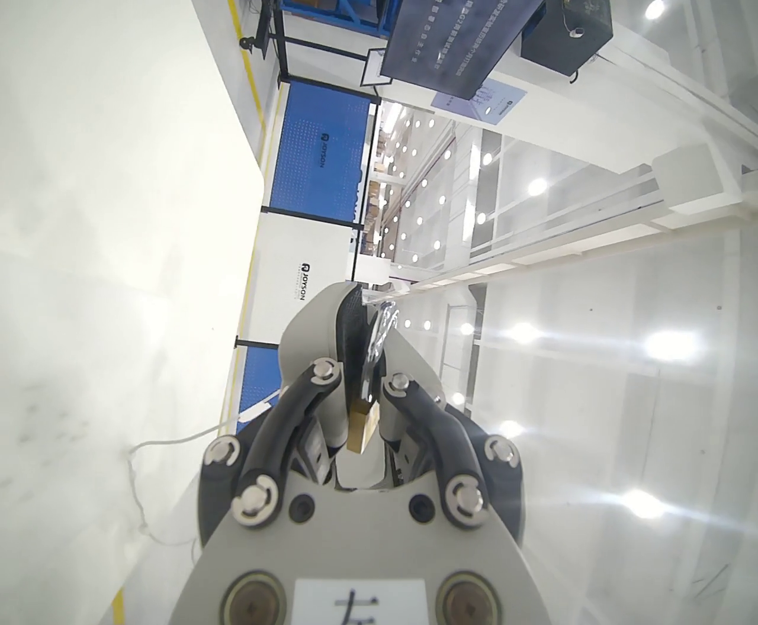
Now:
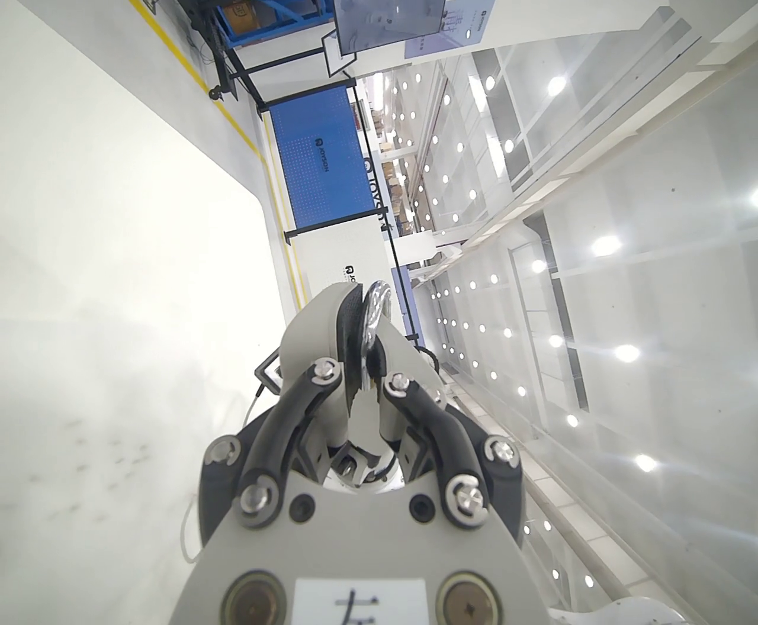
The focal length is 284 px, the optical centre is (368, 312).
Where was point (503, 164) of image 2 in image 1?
[471, 231]
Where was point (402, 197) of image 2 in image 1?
[376, 219]
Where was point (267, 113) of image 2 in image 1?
[287, 85]
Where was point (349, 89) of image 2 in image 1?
[373, 104]
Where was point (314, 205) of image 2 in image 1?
[296, 192]
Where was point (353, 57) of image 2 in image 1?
[388, 80]
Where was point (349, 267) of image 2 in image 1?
[306, 265]
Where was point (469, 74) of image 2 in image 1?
[473, 143]
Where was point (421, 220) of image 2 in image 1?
[384, 247]
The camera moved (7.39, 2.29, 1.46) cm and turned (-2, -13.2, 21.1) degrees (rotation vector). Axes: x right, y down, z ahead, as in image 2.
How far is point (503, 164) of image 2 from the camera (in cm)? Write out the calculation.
In image 1: (471, 231)
Lens distortion: small
With the camera's turn undone = (471, 231) rotated by (2, 13.2, -21.1) degrees = (509, 163)
Disparity in x = 509 - 503 = 6 px, too small to triangulate
Depth ≈ 562.1 cm
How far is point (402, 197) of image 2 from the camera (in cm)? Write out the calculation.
In image 1: (376, 219)
Lens distortion: small
With the camera's turn undone = (376, 219) rotated by (2, 13.2, -21.1) degrees = (404, 197)
Disparity in x = 404 - 402 = 2 px, too small to triangulate
Depth ≈ 753.7 cm
